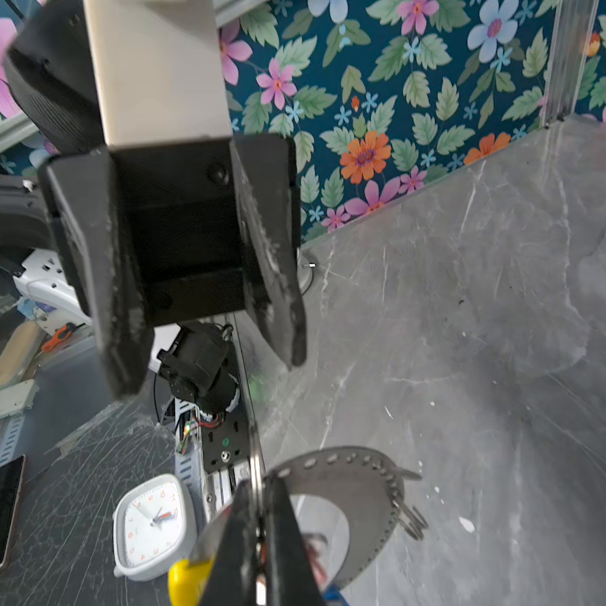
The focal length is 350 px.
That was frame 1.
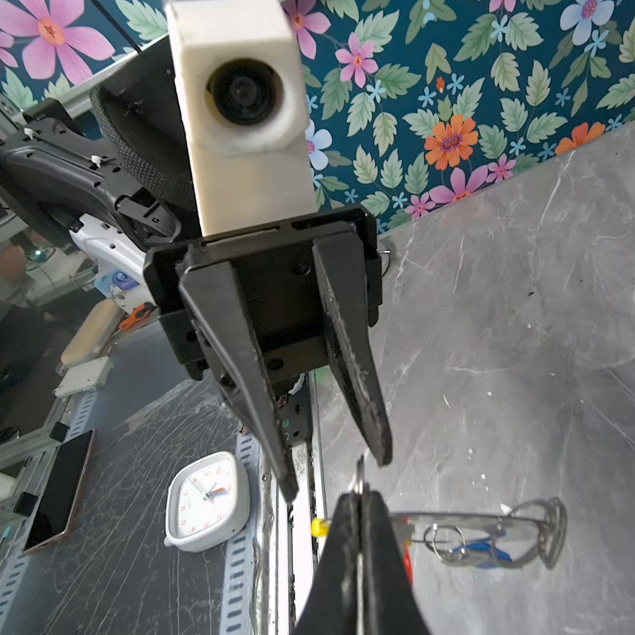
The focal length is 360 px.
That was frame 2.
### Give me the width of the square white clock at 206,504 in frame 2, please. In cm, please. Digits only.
10.4

